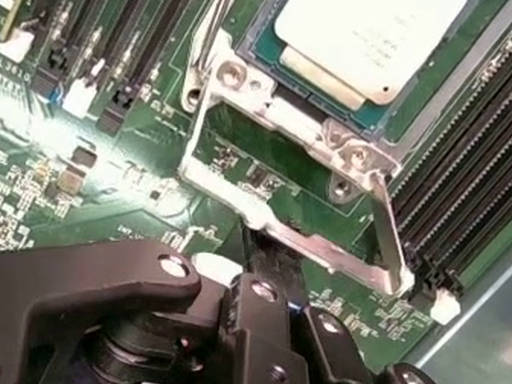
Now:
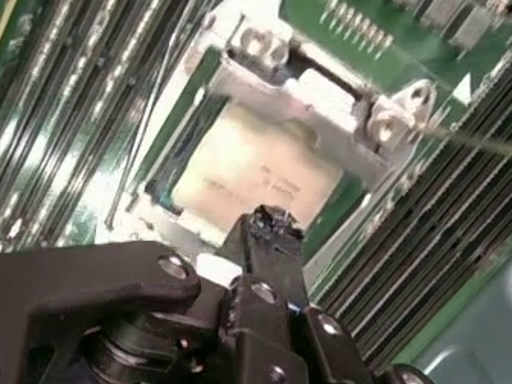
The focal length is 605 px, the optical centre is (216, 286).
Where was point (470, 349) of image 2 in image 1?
out of view
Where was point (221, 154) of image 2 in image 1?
out of view
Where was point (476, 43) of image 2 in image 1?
out of view
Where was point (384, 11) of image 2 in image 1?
out of view
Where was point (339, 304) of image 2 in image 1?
[445, 165]
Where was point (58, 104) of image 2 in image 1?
out of view
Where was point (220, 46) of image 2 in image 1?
out of view
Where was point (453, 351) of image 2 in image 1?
out of view
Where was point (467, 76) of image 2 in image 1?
out of view
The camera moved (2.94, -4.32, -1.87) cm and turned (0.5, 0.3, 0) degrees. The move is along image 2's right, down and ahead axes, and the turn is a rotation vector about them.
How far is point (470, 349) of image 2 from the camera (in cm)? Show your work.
Match in image 1: out of view, so can't triangulate
Estimated depth: about 20.6 cm
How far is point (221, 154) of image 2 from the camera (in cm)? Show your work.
Match in image 1: out of view, so can't triangulate
Estimated depth: about 18.0 cm
